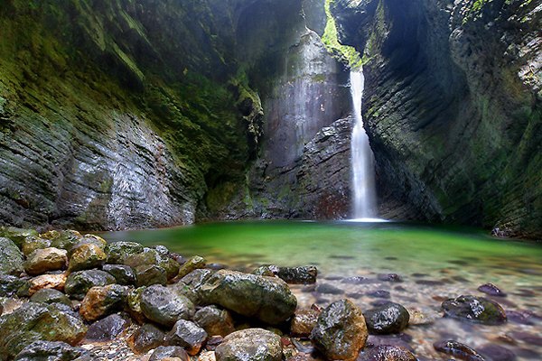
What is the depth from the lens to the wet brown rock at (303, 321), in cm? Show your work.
Opposite edges: (290, 322), (316, 322)
Actual size across the view ≈ 25.2 cm
Apparent size = 316 − 290 = 26 px
Focal length ≈ 290 px
Depth = focal length × actual size / apparent size = 290 × 25.2 / 26 = 281.1 cm
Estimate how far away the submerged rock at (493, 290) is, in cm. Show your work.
Opposite edges: (479, 285), (505, 296)
Actual size across the view ≈ 35.8 cm
Apparent size = √((505 − 479)² + (296 − 285)²) = 28 px
Depth = focal length × actual size / apparent size = 290 × 35.8 / 28 = 370.8 cm
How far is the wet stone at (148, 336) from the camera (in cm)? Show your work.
Opposite edges: (129, 346), (161, 329)
Actual size across the view ≈ 31.9 cm
Apparent size = √((161 − 129)² + (346 − 329)²) = 36 px
Depth = focal length × actual size / apparent size = 290 × 31.9 / 36 = 257.0 cm
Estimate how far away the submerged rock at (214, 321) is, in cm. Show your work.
Opposite edges: (194, 321), (233, 321)
Actual size across the view ≈ 37.3 cm
Apparent size = 233 − 194 = 39 px
Depth = focal length × actual size / apparent size = 290 × 37.3 / 39 = 277.4 cm
